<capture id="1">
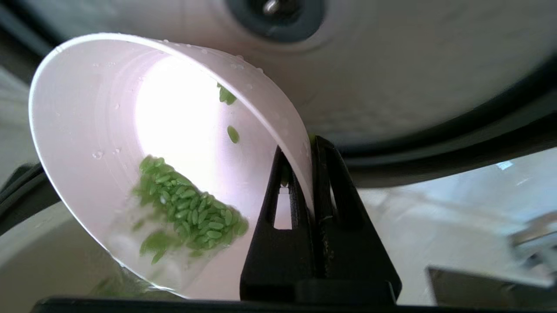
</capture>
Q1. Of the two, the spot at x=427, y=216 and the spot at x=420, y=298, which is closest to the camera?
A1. the spot at x=420, y=298

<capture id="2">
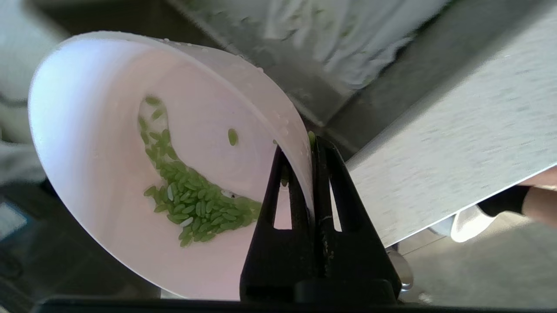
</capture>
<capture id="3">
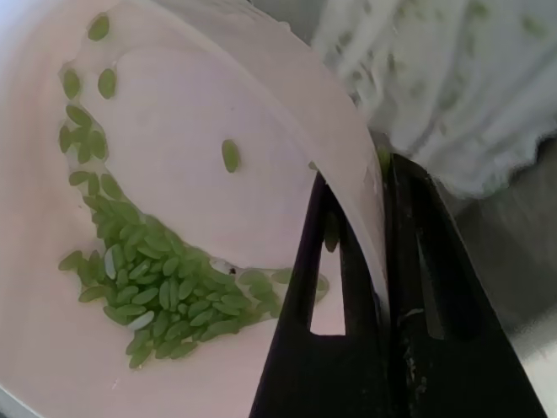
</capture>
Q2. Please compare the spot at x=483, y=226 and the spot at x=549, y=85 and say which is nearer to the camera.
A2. the spot at x=549, y=85

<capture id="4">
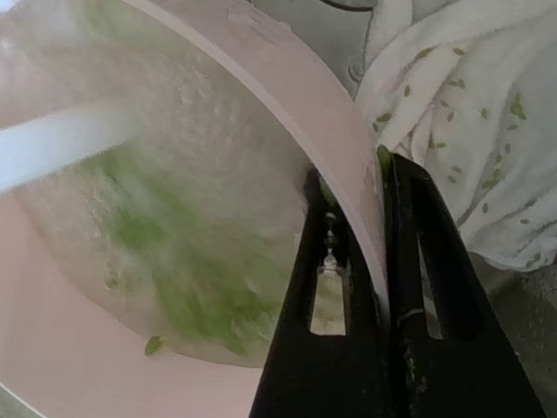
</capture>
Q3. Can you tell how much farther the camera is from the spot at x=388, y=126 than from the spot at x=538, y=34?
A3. ~7.3 centimetres

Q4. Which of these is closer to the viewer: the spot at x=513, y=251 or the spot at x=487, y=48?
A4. the spot at x=487, y=48

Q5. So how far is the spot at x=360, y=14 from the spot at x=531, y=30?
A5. ~12.1 centimetres

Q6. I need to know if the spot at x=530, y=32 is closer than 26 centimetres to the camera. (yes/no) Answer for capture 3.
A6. no

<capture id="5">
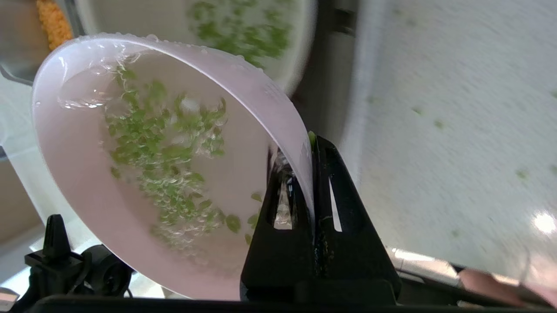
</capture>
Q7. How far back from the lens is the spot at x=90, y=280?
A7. ~52.1 centimetres

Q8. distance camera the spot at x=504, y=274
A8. ~34.9 centimetres

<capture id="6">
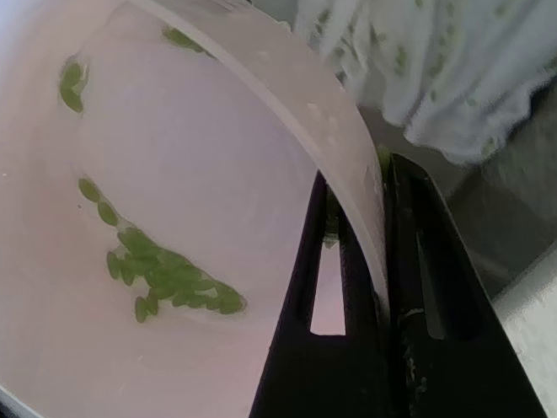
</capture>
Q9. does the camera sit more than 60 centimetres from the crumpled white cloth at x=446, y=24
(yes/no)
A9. no

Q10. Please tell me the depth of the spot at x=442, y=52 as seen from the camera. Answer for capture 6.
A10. ~38.8 centimetres

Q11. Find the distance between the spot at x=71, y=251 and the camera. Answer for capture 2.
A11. ~43.3 centimetres

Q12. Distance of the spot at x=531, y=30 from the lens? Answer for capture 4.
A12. ~33.1 centimetres

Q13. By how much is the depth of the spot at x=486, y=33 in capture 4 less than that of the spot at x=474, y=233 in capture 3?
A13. 9.7 centimetres

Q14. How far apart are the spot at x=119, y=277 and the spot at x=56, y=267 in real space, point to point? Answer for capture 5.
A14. ~11.4 centimetres

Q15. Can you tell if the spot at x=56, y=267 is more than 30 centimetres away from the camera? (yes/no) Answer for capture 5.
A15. yes

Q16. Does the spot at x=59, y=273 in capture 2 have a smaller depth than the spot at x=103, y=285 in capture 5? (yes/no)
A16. yes

